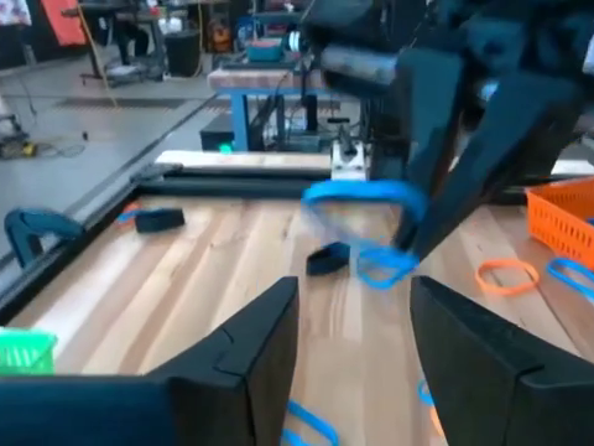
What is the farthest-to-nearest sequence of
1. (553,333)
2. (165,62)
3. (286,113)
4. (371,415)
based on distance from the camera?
(165,62) → (286,113) → (553,333) → (371,415)

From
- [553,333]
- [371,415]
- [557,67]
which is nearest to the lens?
[557,67]

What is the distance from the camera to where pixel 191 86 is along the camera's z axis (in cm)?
538.1

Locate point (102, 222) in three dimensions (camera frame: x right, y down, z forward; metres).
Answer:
(-0.242, -0.001, 0.515)

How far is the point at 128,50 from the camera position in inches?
217.55

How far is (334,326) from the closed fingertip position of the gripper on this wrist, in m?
0.258

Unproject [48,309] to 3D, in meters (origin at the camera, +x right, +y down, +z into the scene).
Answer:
(-0.236, 0.082, 0.395)

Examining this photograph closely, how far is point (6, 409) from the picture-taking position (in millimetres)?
37

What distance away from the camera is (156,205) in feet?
1.882

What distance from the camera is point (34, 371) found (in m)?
0.265

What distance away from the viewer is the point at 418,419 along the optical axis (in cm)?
27.2

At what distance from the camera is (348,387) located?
299 millimetres

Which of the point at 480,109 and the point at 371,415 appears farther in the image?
the point at 371,415

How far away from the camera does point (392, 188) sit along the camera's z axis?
0.522 feet

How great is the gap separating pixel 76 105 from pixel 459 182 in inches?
209.64

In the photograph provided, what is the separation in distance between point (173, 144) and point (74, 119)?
1.383 metres

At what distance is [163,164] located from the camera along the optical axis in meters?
0.659

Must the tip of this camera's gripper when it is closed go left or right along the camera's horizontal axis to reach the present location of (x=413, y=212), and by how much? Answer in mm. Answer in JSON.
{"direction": "right", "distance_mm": 29}

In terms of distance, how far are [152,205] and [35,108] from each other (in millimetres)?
4784

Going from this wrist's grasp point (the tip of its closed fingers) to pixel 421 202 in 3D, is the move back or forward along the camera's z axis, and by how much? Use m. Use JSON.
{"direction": "forward", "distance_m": 0.045}

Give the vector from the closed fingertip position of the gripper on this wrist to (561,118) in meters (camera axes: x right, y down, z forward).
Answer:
(0.081, -0.059, 0.034)

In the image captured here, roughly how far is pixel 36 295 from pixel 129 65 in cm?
583.5

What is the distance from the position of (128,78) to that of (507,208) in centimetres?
578.8

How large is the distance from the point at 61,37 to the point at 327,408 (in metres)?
6.233

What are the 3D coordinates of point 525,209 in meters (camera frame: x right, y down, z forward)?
(0.310, -0.018, 0.523)

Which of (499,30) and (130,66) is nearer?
(499,30)

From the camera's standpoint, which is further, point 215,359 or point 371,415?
point 371,415
